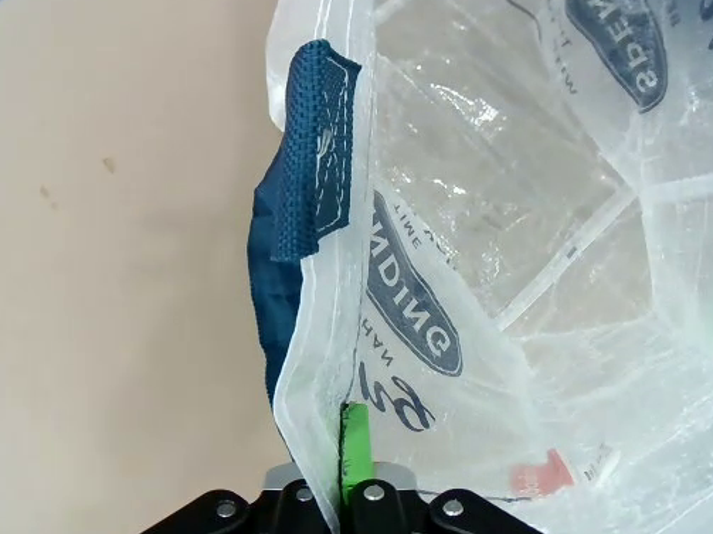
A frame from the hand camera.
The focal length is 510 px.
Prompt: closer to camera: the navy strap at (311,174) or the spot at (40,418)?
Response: The navy strap at (311,174).

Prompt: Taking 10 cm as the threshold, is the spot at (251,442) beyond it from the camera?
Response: Yep.

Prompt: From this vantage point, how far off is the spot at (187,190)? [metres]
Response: Around 0.345 m.

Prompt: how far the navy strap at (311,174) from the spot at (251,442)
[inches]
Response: Around 12.4 in.

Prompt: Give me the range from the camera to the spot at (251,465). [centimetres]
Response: Around 37.3 cm.

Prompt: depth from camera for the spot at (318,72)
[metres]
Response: Around 0.103 m.

